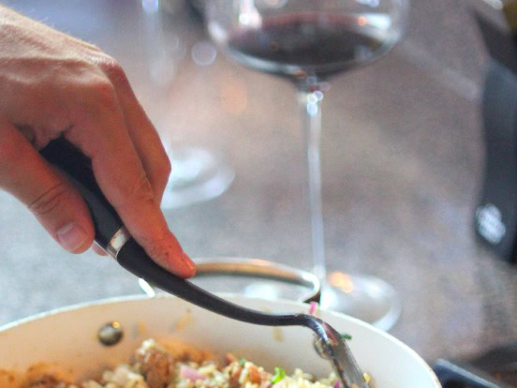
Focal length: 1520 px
**Question:** Is the metal spatula less than 170 centimeters from the camera? Return a boolean.
**Answer:** True

**Question:** What depth would a depth sensor at the camera report for the black utensil handle at pixel (134, 248) (cm)?
**Answer:** 76.3

**Question:** How far into the scene is pixel (460, 337), counting from the camera (cm)?
**Answer:** 101.9

**Question:** Going by depth from the camera, is pixel (343, 1) the nearer one relative to pixel (110, 76)? Return a boolean.
**Answer:** False

